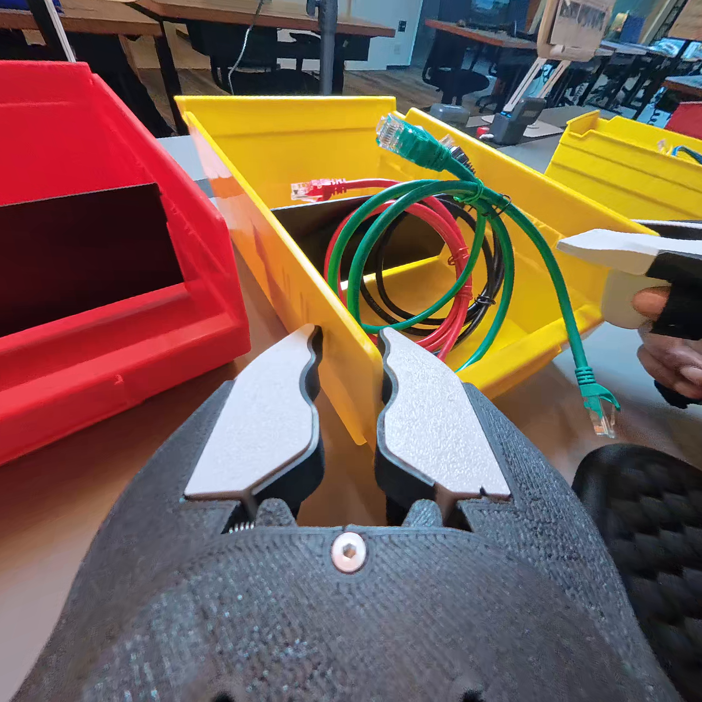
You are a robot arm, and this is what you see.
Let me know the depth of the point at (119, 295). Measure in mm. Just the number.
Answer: 216
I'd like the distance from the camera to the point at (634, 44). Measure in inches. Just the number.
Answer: 158.8
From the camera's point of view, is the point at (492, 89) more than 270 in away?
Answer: no
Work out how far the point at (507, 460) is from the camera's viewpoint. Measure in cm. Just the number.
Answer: 7.0
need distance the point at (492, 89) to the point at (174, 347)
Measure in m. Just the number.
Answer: 4.801
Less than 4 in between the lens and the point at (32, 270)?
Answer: no
